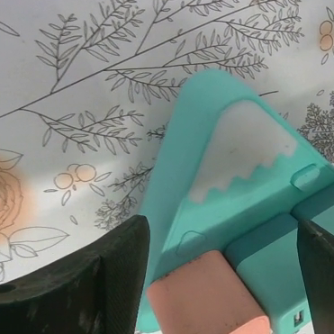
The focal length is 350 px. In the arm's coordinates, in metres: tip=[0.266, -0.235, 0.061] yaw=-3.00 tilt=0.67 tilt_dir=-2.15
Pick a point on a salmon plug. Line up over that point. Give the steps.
Salmon plug: at (209, 319)
Spot straight below the gripper: (211, 214)
Error right in the image ≈ -0.013 m
Error up in the image ≈ -0.036 m
Image right, in the arm's axes = (cos(yaw), sin(yaw)) = (cos(-3.00), sin(-3.00)) = (-0.990, -0.141)
Image up, in the arm's axes = (-sin(yaw), cos(yaw)) = (0.141, -0.990)
Move = error right · image right + error up · image up = -0.013 · (-0.990, -0.141) + (-0.036) · (0.141, -0.990) = (0.008, 0.037) m
Goal = tip + move = (0.266, -0.235) + (0.008, 0.037) = (0.274, -0.198) m
Length of the move = √(0.008² + 0.037²) = 0.038 m
Already lined up (within 0.02 m)? 0.038 ≥ 0.02, so no
